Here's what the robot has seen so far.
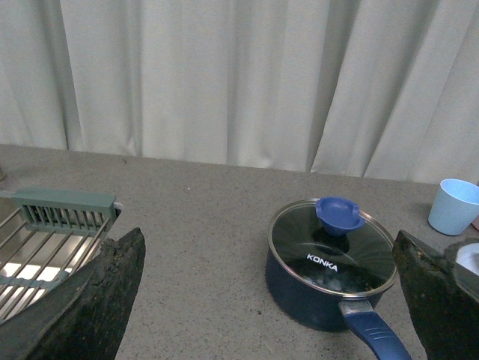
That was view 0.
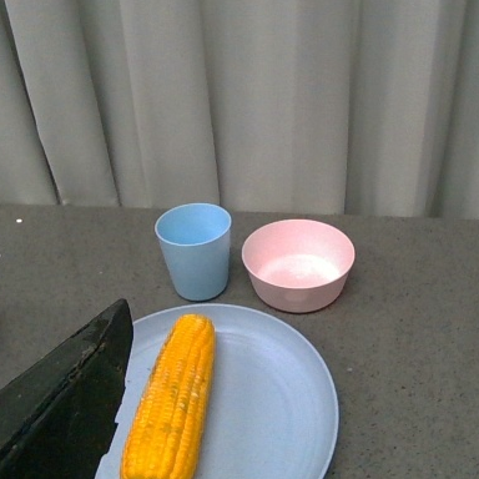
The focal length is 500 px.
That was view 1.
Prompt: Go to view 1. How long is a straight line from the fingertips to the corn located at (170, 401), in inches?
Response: 12.0in from the fingertips.

